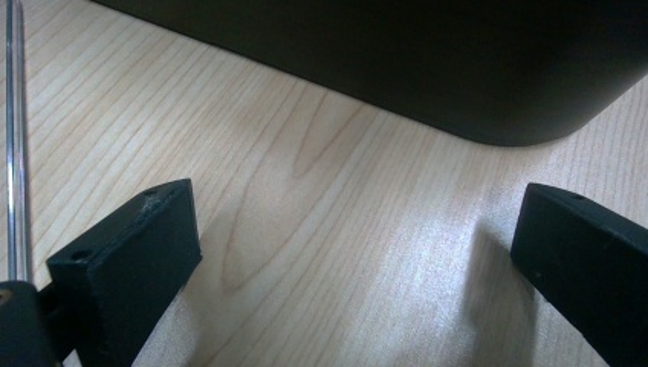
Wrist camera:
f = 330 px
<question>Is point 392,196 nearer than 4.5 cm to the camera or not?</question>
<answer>No</answer>
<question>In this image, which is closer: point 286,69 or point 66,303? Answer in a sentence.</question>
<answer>Point 66,303 is nearer the lens.</answer>
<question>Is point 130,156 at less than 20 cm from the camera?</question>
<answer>Yes</answer>
